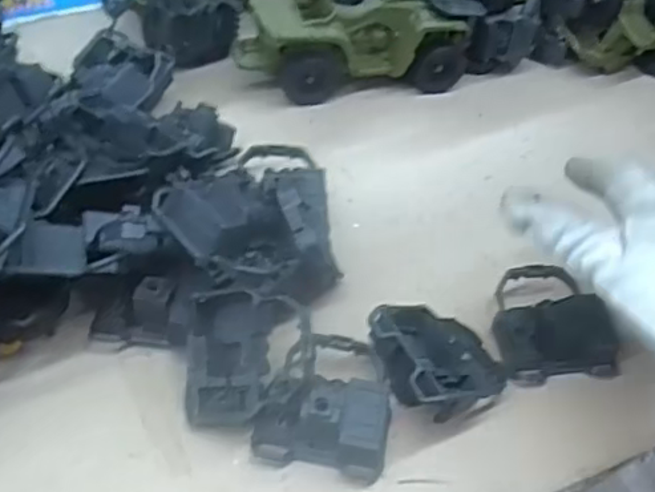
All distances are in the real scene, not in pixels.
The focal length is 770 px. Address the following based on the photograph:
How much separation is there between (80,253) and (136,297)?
53 mm

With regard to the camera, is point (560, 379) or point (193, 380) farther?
point (560, 379)

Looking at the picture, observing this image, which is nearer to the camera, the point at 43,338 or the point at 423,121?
the point at 43,338

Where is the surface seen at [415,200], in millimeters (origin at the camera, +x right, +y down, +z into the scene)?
(64, -34, 559)

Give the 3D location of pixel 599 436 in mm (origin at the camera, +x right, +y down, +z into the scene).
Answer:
(154, 108, 431)

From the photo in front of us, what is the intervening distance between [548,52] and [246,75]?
0.274 meters

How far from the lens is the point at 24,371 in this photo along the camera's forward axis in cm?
42.4

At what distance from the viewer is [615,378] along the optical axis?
1.501 feet

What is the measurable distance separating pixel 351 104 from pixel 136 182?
0.247 m

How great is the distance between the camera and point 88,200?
43.4 centimetres

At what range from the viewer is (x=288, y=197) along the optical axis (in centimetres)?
43.2

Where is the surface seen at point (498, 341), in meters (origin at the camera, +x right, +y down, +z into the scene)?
(0.104, 0.057, 0.462)

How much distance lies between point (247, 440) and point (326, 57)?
1.063ft

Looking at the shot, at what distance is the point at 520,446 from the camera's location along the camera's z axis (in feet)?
1.382

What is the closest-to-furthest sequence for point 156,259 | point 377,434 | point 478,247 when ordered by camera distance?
point 377,434 < point 156,259 < point 478,247

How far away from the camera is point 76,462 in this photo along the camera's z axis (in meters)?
0.386

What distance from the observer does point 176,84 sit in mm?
611

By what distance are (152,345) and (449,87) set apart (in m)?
0.356

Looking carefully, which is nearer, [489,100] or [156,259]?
[156,259]

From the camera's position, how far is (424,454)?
41.0 cm

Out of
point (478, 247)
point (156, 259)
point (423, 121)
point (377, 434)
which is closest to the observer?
point (377, 434)

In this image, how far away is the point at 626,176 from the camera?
423mm

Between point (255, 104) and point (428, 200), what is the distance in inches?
6.48
